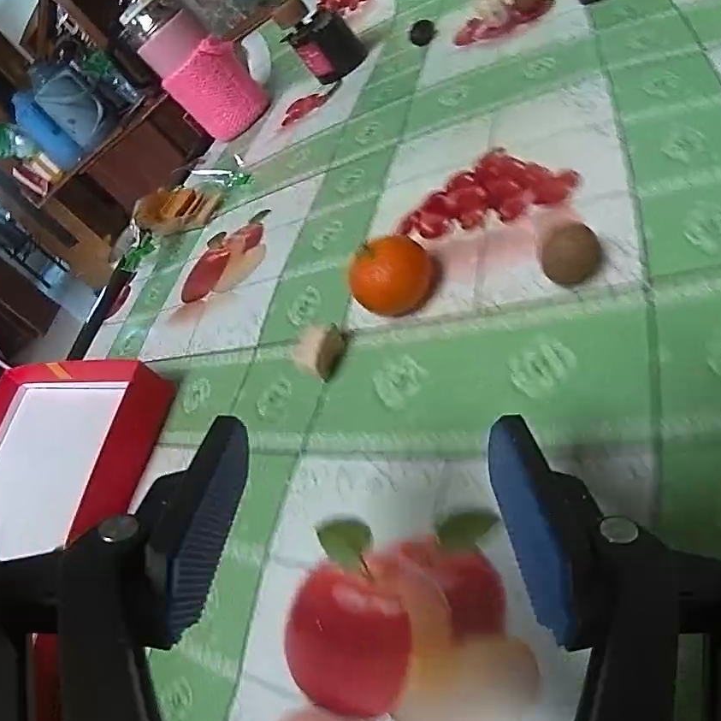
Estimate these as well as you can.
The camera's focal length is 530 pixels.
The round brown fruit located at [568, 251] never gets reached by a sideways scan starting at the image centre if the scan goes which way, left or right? left
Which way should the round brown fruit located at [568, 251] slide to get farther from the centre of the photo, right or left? right
